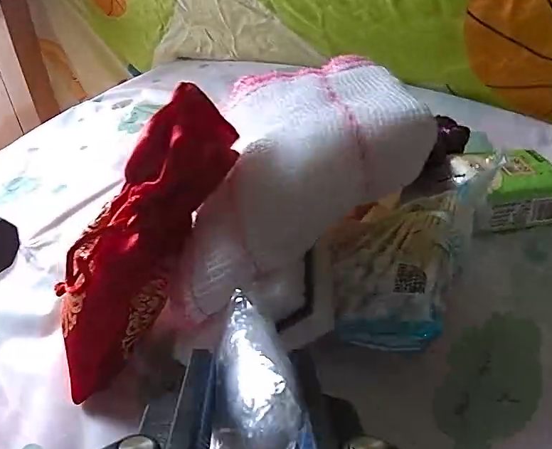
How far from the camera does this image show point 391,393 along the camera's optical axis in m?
0.152

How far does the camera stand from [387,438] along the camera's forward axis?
0.137 metres

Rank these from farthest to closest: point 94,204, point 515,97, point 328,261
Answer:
point 515,97
point 94,204
point 328,261

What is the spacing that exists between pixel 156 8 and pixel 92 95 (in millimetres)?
316

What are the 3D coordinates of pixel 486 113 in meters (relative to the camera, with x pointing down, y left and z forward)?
(-0.092, -0.173, 0.322)

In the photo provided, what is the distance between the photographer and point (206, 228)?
0.138 meters

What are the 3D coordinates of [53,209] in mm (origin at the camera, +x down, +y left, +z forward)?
(-12, 156, 281)

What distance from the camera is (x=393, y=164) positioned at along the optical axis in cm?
14.0

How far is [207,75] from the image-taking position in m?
0.470

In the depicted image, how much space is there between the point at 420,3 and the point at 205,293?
0.918 feet

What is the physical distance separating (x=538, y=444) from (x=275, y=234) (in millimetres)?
123

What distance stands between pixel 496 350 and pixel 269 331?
0.106 metres

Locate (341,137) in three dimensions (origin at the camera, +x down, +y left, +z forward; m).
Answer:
(-0.027, -0.020, 0.132)

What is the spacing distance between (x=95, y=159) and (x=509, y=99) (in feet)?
1.118

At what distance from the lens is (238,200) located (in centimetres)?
13.4

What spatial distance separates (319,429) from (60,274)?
19.2cm

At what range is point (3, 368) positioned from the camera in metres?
0.174

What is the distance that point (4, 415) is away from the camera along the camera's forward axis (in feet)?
0.503

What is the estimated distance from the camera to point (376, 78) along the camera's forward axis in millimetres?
161

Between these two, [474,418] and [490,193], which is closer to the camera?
[474,418]

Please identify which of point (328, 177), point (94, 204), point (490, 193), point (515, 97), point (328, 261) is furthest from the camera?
point (515, 97)

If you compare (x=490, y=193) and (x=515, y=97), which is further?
(x=515, y=97)
